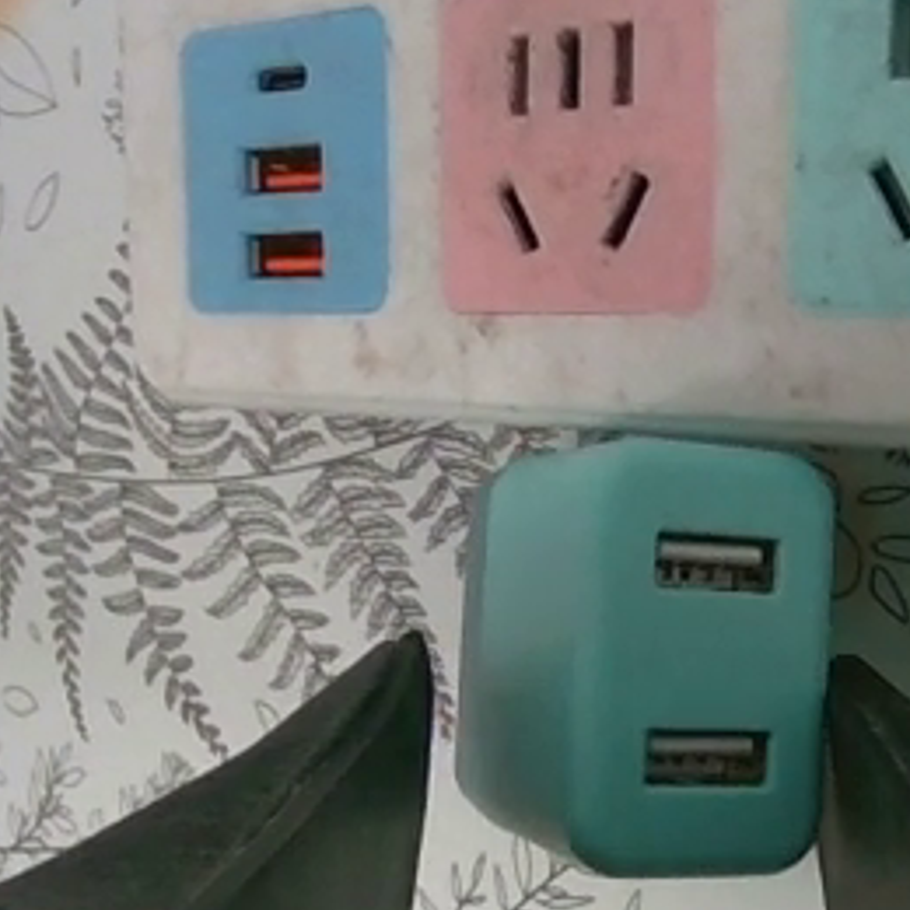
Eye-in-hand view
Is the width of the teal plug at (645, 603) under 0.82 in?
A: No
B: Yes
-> A
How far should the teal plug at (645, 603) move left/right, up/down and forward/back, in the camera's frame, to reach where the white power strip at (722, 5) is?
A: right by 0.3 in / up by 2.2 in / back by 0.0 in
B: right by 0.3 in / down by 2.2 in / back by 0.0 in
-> A
